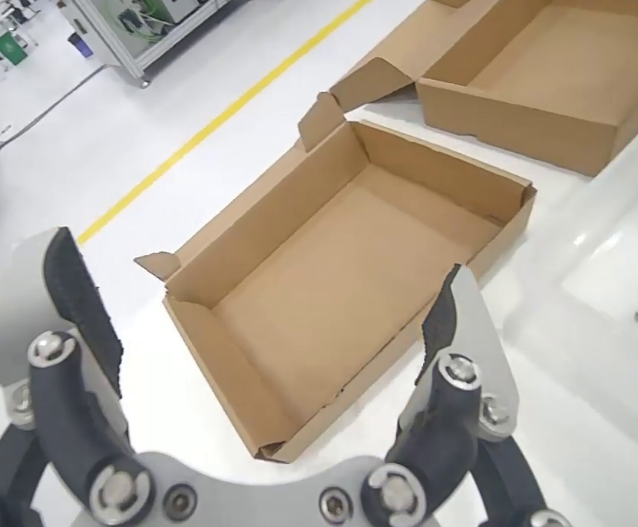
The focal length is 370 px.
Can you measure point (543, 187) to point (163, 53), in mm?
2807 millimeters
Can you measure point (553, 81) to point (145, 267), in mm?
564 millimeters
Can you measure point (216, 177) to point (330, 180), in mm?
1374 millimeters
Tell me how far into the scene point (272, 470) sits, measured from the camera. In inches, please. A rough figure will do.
13 inches
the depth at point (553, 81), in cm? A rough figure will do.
47 centimeters
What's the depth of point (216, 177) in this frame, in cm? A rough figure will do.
172 centimeters
